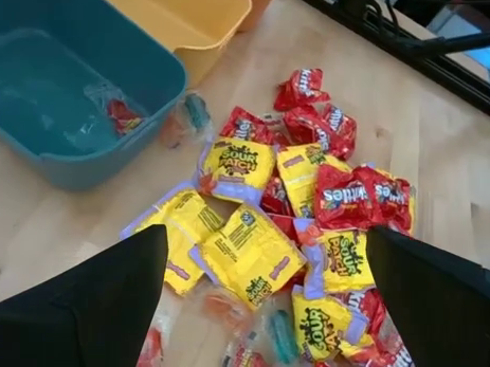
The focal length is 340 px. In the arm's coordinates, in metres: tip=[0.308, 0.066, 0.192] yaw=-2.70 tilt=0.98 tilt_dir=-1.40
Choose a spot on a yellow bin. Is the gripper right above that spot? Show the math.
Yellow bin: at (192, 16)
Going straight down, the gripper lands at: (164, 335)
Offset right in the picture ≈ -0.016 m (measured in the arm's xy plane; from this camera angle, the point appears right of the landing spot)
Offset up in the picture ≈ 0.370 m
Picture right, in the arm's axes = (cos(yaw), sin(yaw)) = (cos(-2.70), sin(-2.70)) = (-0.904, -0.427)
Picture up, in the arm's axes = (-sin(yaw), cos(yaw)) = (0.427, -0.904)
Move = offset right · picture right + offset up · picture up = -0.016 · (-0.904, -0.427) + 0.370 · (0.427, -0.904) = (0.172, -0.328) m
New position = tip + move = (0.308, 0.066) + (0.172, -0.328) = (0.480, -0.262) m
Distance to move = √(0.172² + (-0.328)²) = 0.370 m
Lined up (within 0.02 m)? 0.370 ≥ 0.02, so no
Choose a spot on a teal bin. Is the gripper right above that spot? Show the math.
Teal bin: at (30, 50)
Going straight down, the gripper lands at: (164, 335)
Offset right in the picture ≈ -0.167 m
Offset up in the picture ≈ 0.249 m
Picture right, in the arm's axes = (cos(yaw), sin(yaw)) = (cos(-2.70), sin(-2.70)) = (-0.904, -0.427)
Picture up, in the arm's axes = (-sin(yaw), cos(yaw)) = (0.427, -0.904)
Move = offset right · picture right + offset up · picture up = -0.167 · (-0.904, -0.427) + 0.249 · (0.427, -0.904) = (0.257, -0.154) m
New position = tip + move = (0.308, 0.066) + (0.257, -0.154) = (0.565, -0.088) m
Distance to move = √(0.257² + (-0.154)²) = 0.300 m
Lined up (within 0.02 m)? 0.300 ≥ 0.02, so no
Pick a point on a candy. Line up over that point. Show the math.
Candy: at (253, 259)
Going straight down, the gripper lands at: (164, 335)
Offset right in the picture ≈ 0.067 m
Offset up in the picture ≈ 0.063 m
Picture right, in the arm's axes = (cos(yaw), sin(yaw)) = (cos(-2.70), sin(-2.70)) = (-0.904, -0.427)
Picture up, in the arm's axes = (-sin(yaw), cos(yaw)) = (0.427, -0.904)
Move = offset right · picture right + offset up · picture up = 0.067 · (-0.904, -0.427) + 0.063 · (0.427, -0.904) = (-0.034, -0.086) m
New position = tip + move = (0.308, 0.066) + (-0.034, -0.086) = (0.274, -0.020) m
Distance to move = √((-0.034)² + (-0.086)²) = 0.092 m
Lined up before the move (within 0.02 m)? 0.092 ≥ 0.02, so no
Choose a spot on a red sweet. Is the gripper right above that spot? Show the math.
Red sweet: at (300, 92)
Going straight down, the gripper lands at: (164, 335)
Offset right in the picture ≈ 0.131 m
Offset up in the picture ≈ 0.286 m
Picture right, in the arm's axes = (cos(yaw), sin(yaw)) = (cos(-2.70), sin(-2.70)) = (-0.904, -0.427)
Picture up, in the arm's axes = (-sin(yaw), cos(yaw)) = (0.427, -0.904)
Move = offset right · picture right + offset up · picture up = 0.131 · (-0.904, -0.427) + 0.286 · (0.427, -0.904) = (0.004, -0.314) m
New position = tip + move = (0.308, 0.066) + (0.004, -0.314) = (0.312, -0.248) m
Distance to move = √(0.004² + (-0.314)²) = 0.314 m
Lined up (within 0.02 m)? 0.314 ≥ 0.02, so no
